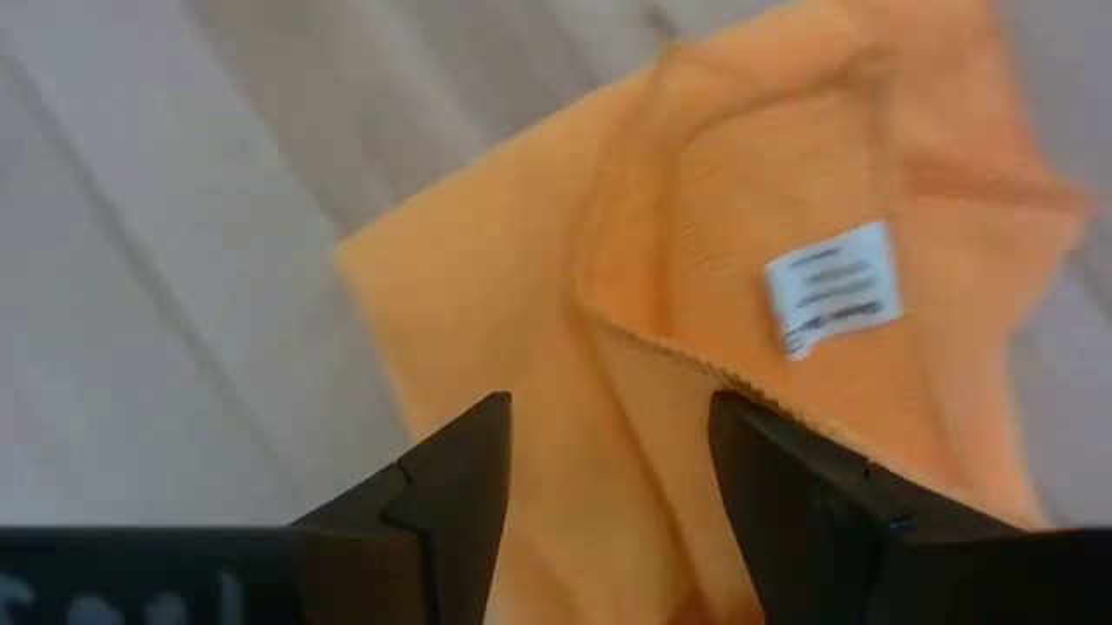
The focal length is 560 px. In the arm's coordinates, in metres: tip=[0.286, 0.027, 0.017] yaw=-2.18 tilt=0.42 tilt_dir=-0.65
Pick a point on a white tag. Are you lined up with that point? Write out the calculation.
White tag: at (834, 287)
Going straight down, the gripper lands at: (604, 400)
Gap right in the picture: about 0.047 m
Gap up in the picture: about 0.025 m
Picture right, in the arm's axes = (cos(yaw), sin(yaw)) = (cos(-2.18), sin(-2.18)) = (-0.572, -0.820)
Picture up, in the arm's axes = (-sin(yaw), cos(yaw)) = (0.820, -0.572)
Move = gap right * picture right + gap up * picture up = 0.047 * (-0.572, -0.820) + 0.025 * (0.820, -0.572) = (-0.006, -0.053) m
Target = tip + move = (0.286, 0.027) + (-0.006, -0.053) = (0.280, -0.026) m
Distance to move = sqrt((-0.006)^2 + (-0.053)^2) = 0.053 m
Lined up (within 0.02 m)? 0.053 >= 0.02, so no
